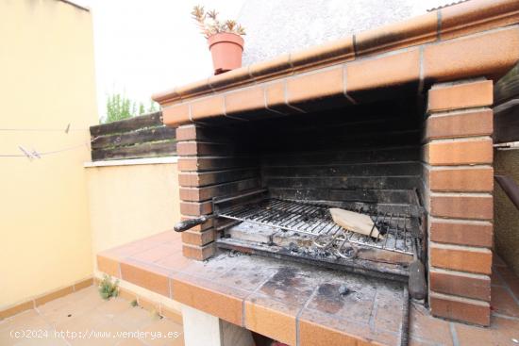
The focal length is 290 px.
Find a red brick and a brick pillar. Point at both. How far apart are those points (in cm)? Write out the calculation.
Red brick: pixel (460, 124), depth ≈ 57.6 cm
Brick pillar: pixel (460, 198), depth ≈ 58.3 cm
Gap across the image ≈ 14.5 cm
Depth gap = 58.3 - 57.6 = 0.7 cm
Straight-line distance = √(gap across the image² + depth gap²) = √(14.5² + 0.7²) = 14.5 cm
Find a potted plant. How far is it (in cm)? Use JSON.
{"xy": [221, 39], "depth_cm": 97.4}
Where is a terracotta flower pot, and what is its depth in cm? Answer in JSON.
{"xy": [226, 51], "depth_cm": 98.0}
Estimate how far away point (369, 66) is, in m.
0.632
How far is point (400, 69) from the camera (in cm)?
60.6
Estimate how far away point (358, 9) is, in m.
0.983
